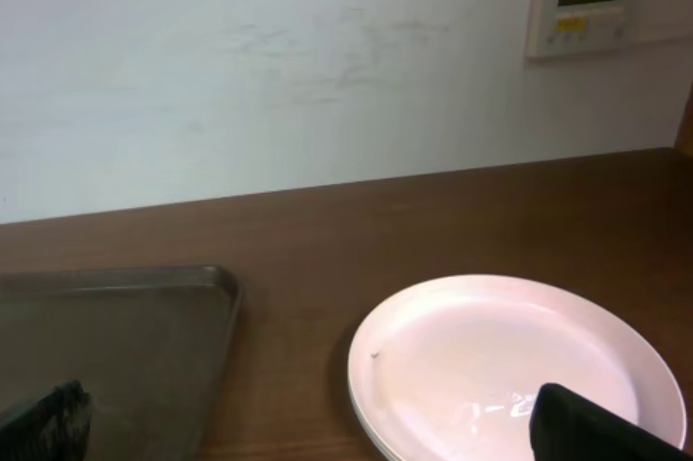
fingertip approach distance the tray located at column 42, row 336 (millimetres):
250
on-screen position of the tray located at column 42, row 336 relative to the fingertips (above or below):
above
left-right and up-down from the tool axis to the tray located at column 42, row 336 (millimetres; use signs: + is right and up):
[-229, -171]
